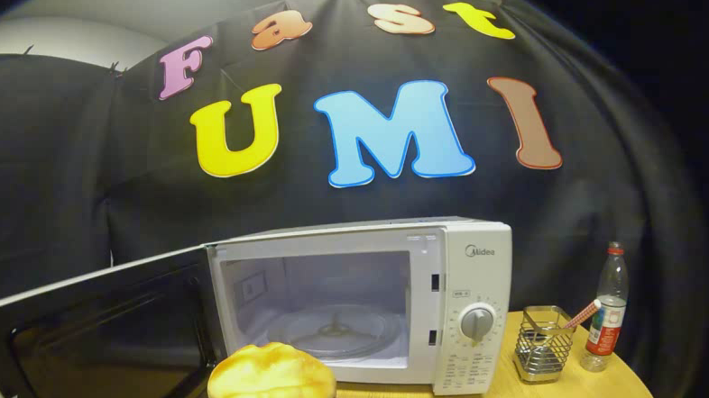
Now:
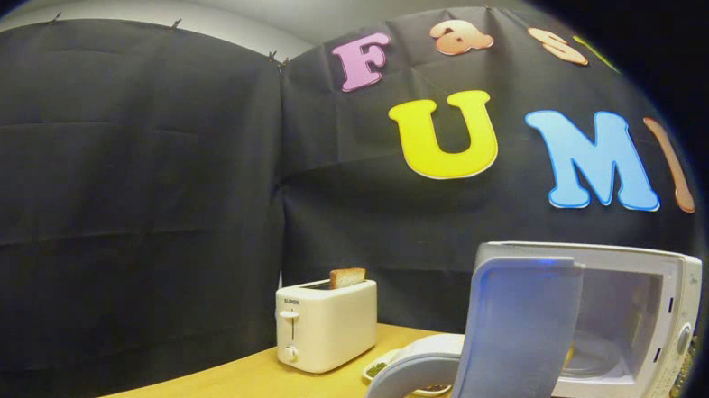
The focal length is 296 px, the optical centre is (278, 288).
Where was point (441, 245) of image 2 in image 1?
hidden
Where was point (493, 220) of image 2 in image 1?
[278, 209]
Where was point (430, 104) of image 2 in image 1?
[226, 105]
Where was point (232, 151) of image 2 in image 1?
[57, 174]
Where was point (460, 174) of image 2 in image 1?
[243, 169]
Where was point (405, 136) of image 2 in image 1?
[200, 139]
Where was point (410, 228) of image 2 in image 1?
[205, 226]
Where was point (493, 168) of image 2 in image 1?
[277, 159]
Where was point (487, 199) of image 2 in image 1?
[274, 189]
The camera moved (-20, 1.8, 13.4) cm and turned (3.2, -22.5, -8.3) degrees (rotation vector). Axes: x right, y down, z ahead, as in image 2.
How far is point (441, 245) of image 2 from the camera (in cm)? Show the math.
Same point in image 1: hidden, so can't triangulate
Depth by eye: about 65.2 cm
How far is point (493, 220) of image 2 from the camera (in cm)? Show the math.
Same point in image 1: (278, 209)
Lens distortion: too large to triangulate
Depth by eye: about 53.7 cm
